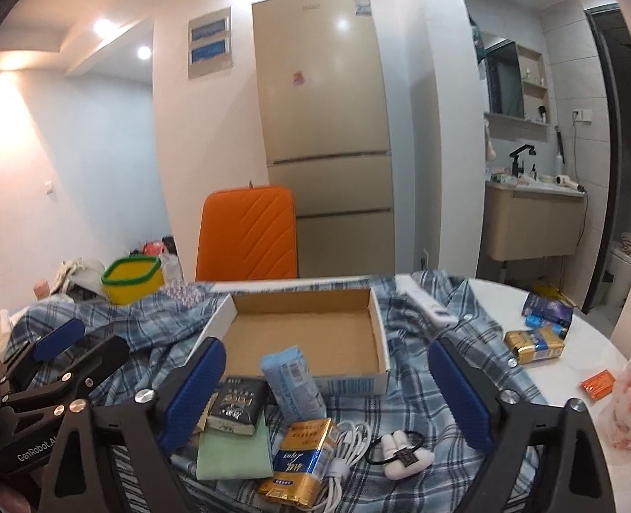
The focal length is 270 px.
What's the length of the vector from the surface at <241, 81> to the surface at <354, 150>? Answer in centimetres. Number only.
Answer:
95.8
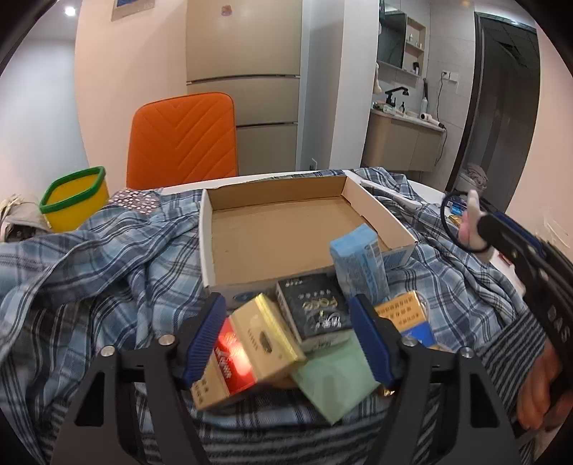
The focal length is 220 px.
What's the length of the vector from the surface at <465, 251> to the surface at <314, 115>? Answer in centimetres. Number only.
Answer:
135.1
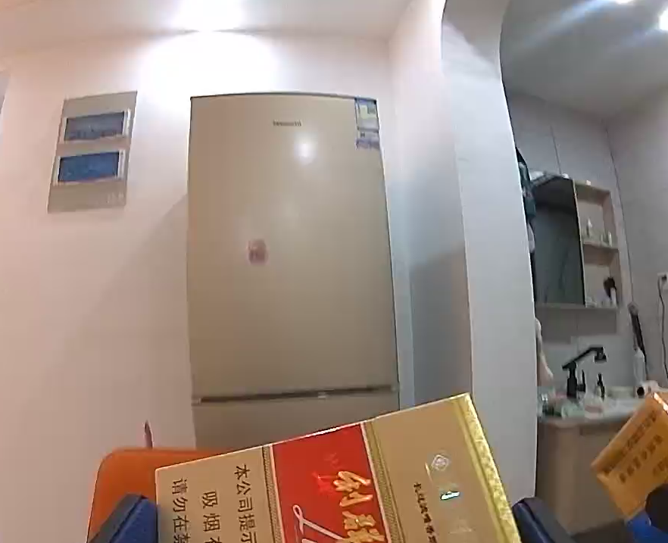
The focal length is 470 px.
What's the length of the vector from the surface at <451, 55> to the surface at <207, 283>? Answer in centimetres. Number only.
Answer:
113.4
